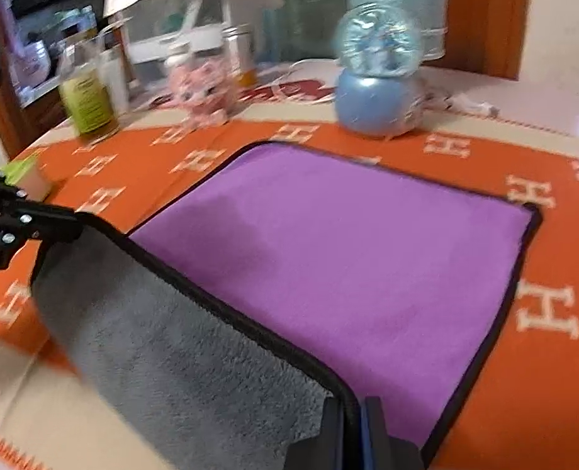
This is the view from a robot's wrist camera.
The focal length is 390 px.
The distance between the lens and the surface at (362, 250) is 26.4 centimeters.
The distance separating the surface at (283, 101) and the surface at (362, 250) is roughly 34.9 centimeters.
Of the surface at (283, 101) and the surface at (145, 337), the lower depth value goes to the surface at (145, 337).
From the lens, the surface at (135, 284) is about 19.5 centimeters away.
